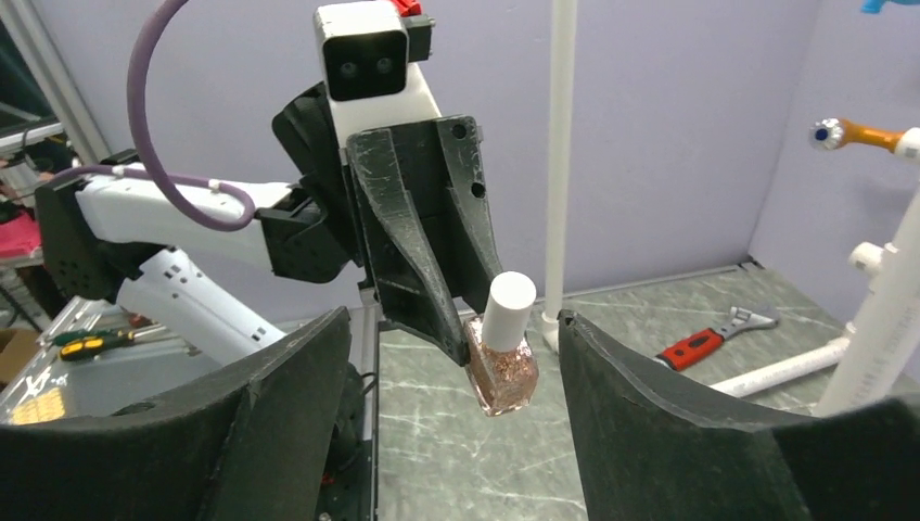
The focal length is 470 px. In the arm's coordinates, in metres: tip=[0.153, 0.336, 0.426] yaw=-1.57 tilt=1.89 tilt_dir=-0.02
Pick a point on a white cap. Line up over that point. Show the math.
White cap: pixel (512, 292)
Where the gripper would land: below the picture
Gap right in the picture ≈ 0.021 m
Gap up in the picture ≈ 0.013 m
Picture right, in the arm's axes = (cos(yaw), sin(yaw)) = (cos(-1.57), sin(-1.57)) = (0.001, -1.000)
Picture up, in the arm's axes = (-sin(yaw), cos(yaw)) = (1.000, 0.001)
Move = gap right × picture right + gap up × picture up = 0.021 × (0.001, -1.000) + 0.013 × (1.000, 0.001) = (0.013, -0.021) m
Target = tip + move = (0.153, 0.336) + (0.013, -0.021) = (0.166, 0.315) m
Length of the move = √(0.013² + (-0.021)²) = 0.025 m
Lined up before the move (within 0.02 m)? 0.025 ≥ 0.02, so no
